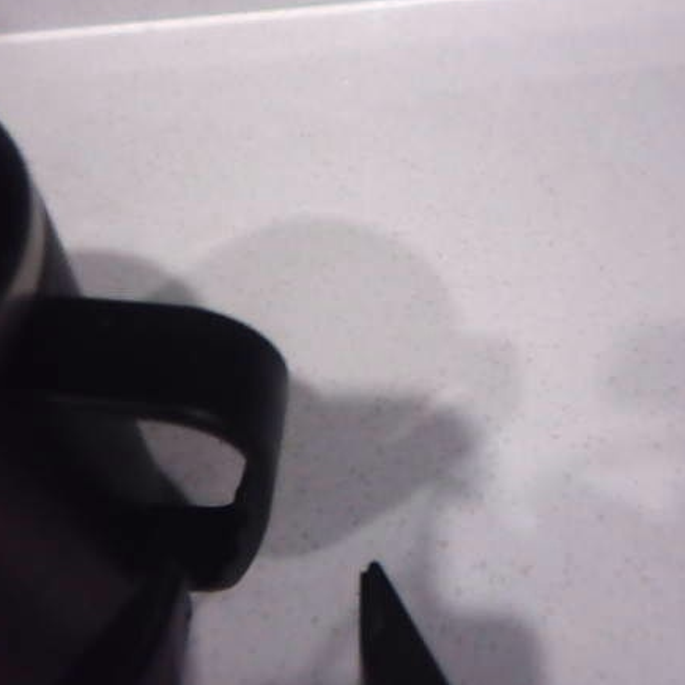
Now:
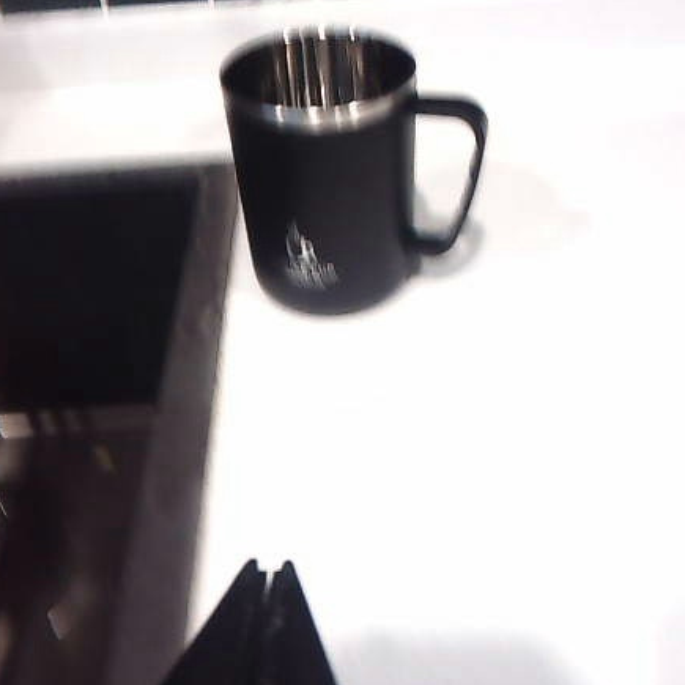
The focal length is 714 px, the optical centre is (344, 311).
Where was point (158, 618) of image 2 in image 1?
out of view
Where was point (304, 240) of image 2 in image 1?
out of view
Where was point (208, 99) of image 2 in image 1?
out of view
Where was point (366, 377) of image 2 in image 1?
out of view
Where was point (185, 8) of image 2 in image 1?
out of view
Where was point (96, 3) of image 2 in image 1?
out of view
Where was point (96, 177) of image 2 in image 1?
out of view
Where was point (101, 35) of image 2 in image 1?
out of view
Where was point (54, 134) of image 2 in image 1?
out of view
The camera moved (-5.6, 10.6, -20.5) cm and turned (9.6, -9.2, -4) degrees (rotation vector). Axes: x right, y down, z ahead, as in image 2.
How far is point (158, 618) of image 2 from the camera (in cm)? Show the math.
Same point in image 1: out of view, so can't triangulate
Estimated depth ≈ 23.8 cm
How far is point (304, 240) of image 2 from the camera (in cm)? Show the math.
Same point in image 1: out of view, so can't triangulate
Estimated depth ≈ 31.6 cm
